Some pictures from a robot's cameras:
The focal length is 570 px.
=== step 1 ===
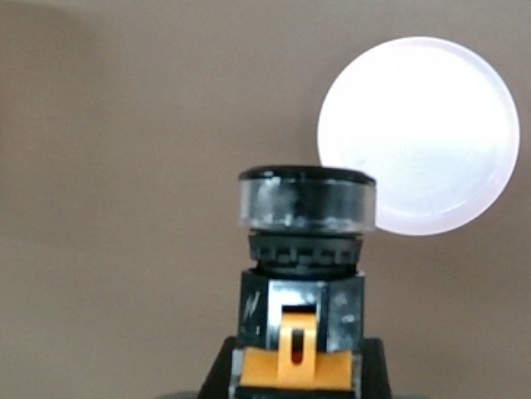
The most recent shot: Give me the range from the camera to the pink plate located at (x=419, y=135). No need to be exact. 20 in
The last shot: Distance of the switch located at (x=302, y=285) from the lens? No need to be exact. 5 in
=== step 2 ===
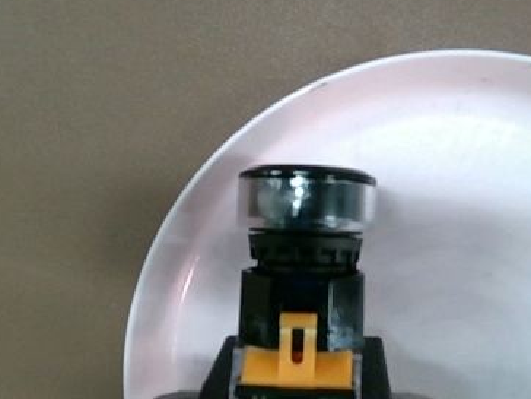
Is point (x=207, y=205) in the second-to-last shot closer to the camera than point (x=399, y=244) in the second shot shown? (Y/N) N
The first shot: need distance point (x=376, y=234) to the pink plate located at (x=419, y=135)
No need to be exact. 4 in
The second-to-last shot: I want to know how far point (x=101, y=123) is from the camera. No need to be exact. 24 in
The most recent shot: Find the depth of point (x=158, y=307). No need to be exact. 7 in
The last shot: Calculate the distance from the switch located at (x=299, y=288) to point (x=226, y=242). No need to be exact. 2 in
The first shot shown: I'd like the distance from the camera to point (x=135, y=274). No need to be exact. 25 in
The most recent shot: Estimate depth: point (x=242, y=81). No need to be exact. 7 in
